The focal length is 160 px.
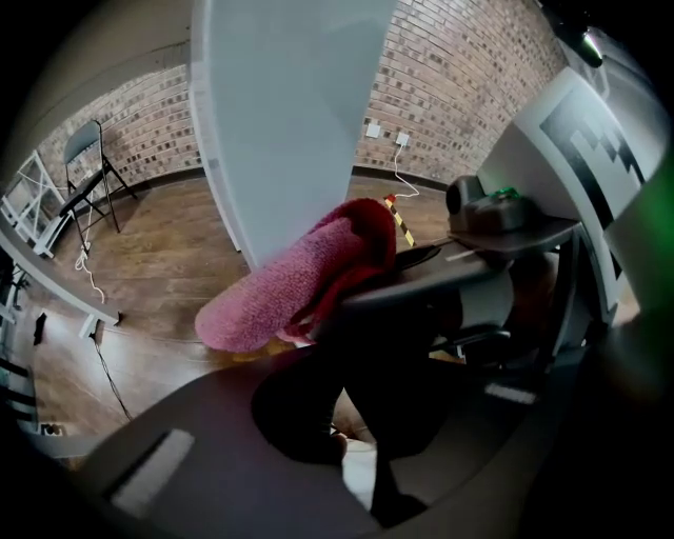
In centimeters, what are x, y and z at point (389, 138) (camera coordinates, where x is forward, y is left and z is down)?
(99.9, -36.7, -95.6)

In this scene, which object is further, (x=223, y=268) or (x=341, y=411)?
(x=223, y=268)

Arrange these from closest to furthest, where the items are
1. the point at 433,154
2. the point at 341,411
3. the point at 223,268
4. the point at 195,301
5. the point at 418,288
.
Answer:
the point at 418,288 → the point at 341,411 → the point at 195,301 → the point at 223,268 → the point at 433,154

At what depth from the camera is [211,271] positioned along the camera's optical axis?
22.42 inches

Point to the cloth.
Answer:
(300,281)

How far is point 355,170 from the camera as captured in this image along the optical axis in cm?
118.4

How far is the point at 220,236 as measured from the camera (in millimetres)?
674

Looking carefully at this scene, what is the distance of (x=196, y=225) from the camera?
2.228 feet

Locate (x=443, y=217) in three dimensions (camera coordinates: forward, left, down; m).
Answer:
(1.145, -0.841, -0.384)

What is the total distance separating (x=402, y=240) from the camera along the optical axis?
885mm

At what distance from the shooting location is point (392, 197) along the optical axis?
3.603 ft

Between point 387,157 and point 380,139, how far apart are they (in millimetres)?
165

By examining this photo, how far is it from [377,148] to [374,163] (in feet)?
0.410

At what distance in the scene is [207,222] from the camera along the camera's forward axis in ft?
2.312

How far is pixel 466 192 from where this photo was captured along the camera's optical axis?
0.074 m

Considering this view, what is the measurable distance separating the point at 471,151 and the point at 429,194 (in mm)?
651

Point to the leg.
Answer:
(276, 293)

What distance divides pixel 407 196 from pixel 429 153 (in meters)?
0.472

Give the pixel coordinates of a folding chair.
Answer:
[90,146]

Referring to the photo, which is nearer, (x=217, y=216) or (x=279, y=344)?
(x=279, y=344)
